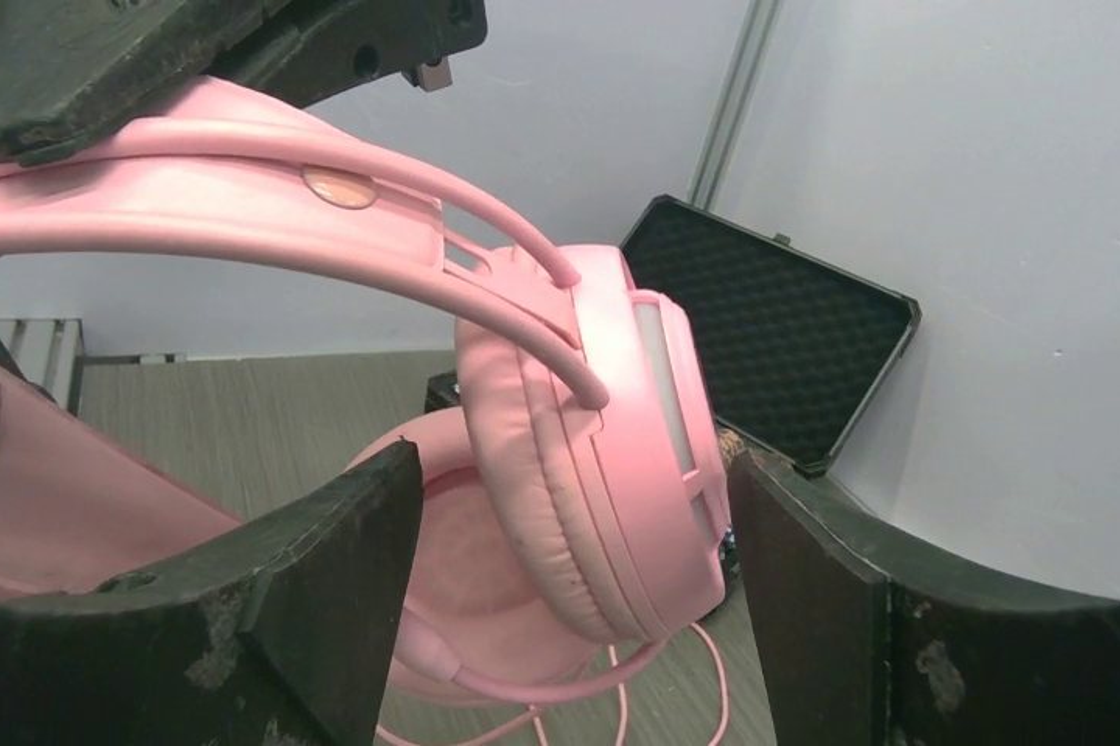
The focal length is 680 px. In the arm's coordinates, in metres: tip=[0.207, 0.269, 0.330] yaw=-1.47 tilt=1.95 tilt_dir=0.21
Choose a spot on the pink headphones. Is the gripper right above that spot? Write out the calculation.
Pink headphones: pixel (573, 527)
Going straight down, the gripper lands at: (572, 462)
Offset right in the image ≈ 0.001 m
Offset up in the image ≈ -0.021 m
Image right, in the arm's axes = (cos(yaw), sin(yaw)) = (cos(-1.47), sin(-1.47)) = (0.101, -0.995)
Image up, in the arm's axes = (-sin(yaw), cos(yaw)) = (0.995, 0.101)
Move = offset right · image right + offset up · image up = 0.001 · (0.101, -0.995) + (-0.021) · (0.995, 0.101) = (-0.021, -0.003) m
New position = tip + move = (0.207, 0.269) + (-0.021, -0.003) = (0.186, 0.266) m
Length of the move = √((-0.021)² + (-0.003)²) = 0.021 m
Lined up (within 0.02 m)? 0.021 ≥ 0.02, so no
